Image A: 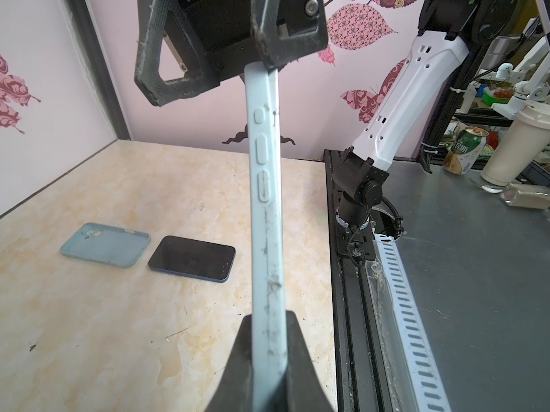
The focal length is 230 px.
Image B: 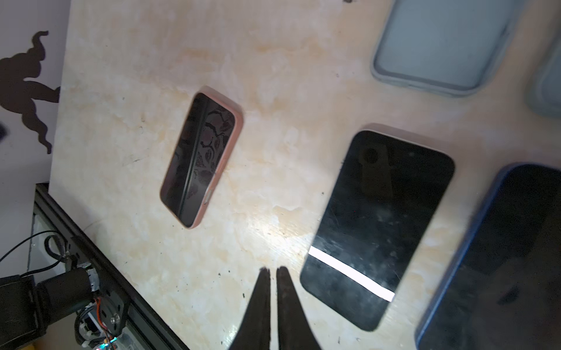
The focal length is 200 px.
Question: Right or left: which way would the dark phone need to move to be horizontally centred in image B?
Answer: Left

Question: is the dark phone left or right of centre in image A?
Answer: Left

